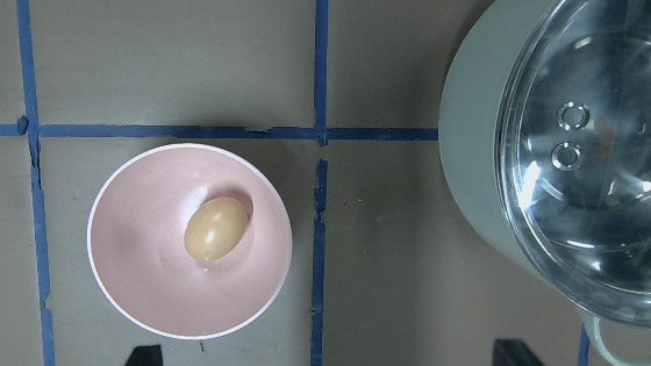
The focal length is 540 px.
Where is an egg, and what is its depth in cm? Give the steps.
Location: (215, 229)
Edge pixels: (190, 254), (241, 203)
Apparent span = sqrt((241 - 190)^2 + (254 - 203)^2) = 72 px
Real span ≈ 5.7 cm
Distance from the camera = focal length * real span / apparent span = 540 * 5.7 / 72 = 42.8 cm
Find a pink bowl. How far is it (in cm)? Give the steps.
Location: (181, 299)
Edge pixels: (87, 241), (291, 241)
Apparent span = 291 - 87 = 204 px
Real span ≈ 14.7 cm
Distance from the camera = focal length * real span / apparent span = 540 * 14.7 / 204 = 38.9 cm
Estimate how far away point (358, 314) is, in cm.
47.1
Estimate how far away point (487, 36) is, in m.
0.357
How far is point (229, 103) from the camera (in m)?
0.438
